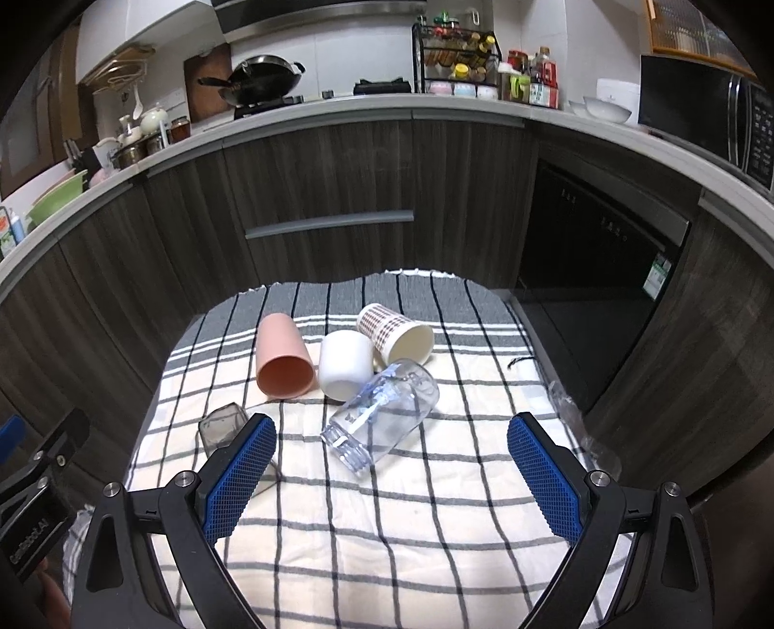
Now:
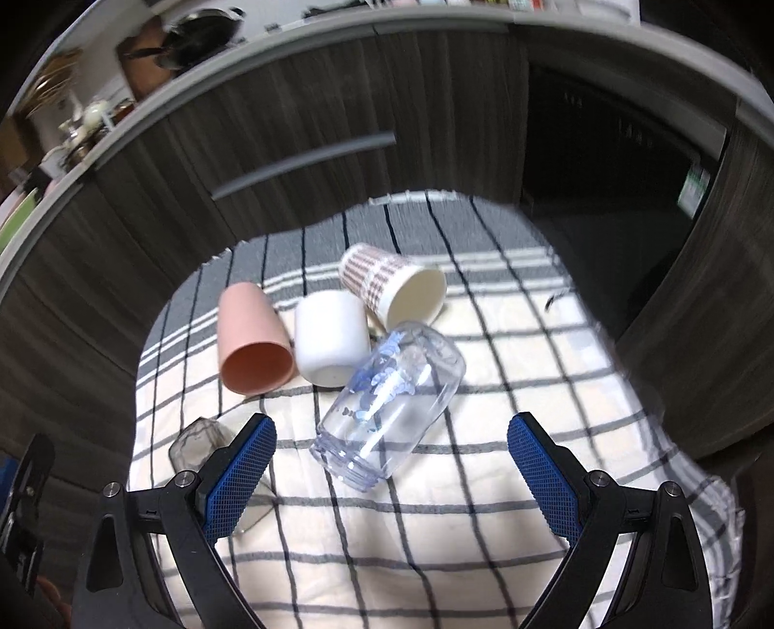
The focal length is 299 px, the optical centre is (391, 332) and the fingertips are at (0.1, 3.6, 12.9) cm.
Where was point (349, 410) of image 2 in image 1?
[350, 416]
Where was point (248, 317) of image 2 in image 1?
[286, 338]
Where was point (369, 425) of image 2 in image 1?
[364, 428]
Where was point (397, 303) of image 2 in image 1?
[397, 346]
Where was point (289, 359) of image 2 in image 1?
[310, 376]
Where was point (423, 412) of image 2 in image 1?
[403, 427]
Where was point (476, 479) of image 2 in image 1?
[438, 478]
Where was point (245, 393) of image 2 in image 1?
[270, 395]
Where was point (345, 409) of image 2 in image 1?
[348, 415]
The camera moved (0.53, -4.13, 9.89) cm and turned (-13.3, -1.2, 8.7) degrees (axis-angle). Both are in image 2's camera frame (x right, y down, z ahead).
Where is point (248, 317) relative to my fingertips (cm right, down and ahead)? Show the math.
Match in image 1: (286, 338)
Lens distortion: too large to triangulate
Depth ≈ 25.1 cm
Right of the camera ≈ -13.0 cm
Down from the camera ≈ -1.4 cm
Offset = (right, down, depth) − fingertips = (-13.0, -1.4, 25.1) − (0.1, 3.6, 12.9) = (-13.1, -5.0, 12.2) cm
Between the fingers? no
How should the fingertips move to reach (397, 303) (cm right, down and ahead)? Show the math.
Match in image 1: (397, 346)
Lens distortion: small
Without the rotation = (397, 346) rotated by (13.3, 1.2, -8.7) degrees = (400, 275)
Disparity in y = 275 − 303 = -28 px
Pixels from centre = 275 − 332 = -57 px
Depth = (focal length × move down − pixels from centre × move ahead) ÷ disparity = (299 × (-4.13) − (-57) × 9.89) ÷ (-28) = (-1234.87 − (-563.73)) ÷ (-28) = -671.14 ÷ (-28) = 24.0 cm
Right of the camera = (x − centre x) × depth ÷ focal length = (397 − 391) × 24.0 ÷ 299 = 0.5 cm
Down from the camera = (y − centre y) × depth ÷ focal length = (303 − 332) × 24.0 ÷ 299 = -2.3 cm
Offset = (right, down, depth) − fingertips = (0.5, -2.3, 24.0) − (0.1, 3.6, 12.9) = (0.4, -5.9, 11.1) cm
Between the fingers? no
